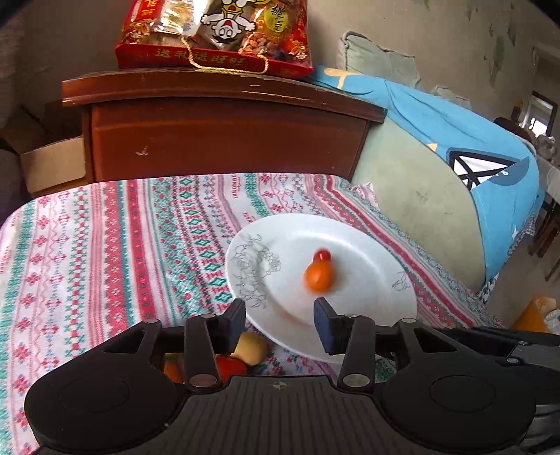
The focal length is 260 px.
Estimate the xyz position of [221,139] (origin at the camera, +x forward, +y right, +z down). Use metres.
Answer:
(0.311, -0.076, -0.129)

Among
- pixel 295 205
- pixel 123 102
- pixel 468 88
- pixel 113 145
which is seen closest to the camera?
pixel 123 102

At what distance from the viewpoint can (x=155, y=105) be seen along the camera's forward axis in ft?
0.780

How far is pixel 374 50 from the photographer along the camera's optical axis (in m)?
0.564

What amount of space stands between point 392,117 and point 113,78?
431mm

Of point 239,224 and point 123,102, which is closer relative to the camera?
point 123,102

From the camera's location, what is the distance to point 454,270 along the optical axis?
0.347 meters

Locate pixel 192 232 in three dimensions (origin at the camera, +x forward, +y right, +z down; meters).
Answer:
(0.277, -0.098, -0.010)

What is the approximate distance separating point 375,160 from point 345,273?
0.912 ft

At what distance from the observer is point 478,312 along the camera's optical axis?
10.38 inches

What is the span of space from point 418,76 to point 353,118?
701 mm

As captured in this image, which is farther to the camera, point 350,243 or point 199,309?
point 350,243

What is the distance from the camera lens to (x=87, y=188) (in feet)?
0.809

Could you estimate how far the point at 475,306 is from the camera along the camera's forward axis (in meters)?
0.274

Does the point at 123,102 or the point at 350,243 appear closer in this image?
the point at 123,102

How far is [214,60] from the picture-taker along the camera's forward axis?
1.317 feet

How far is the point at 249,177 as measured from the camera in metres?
0.361

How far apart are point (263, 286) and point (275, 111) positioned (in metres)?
0.232

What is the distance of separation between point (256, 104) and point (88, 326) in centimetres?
30.6

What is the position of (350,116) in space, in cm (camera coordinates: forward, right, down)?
(38.6, 11.5, -20.5)

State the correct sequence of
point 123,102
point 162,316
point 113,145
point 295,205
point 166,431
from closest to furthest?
point 166,431 → point 162,316 → point 123,102 → point 113,145 → point 295,205

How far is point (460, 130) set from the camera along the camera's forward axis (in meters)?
0.297

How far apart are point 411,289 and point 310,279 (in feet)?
0.399
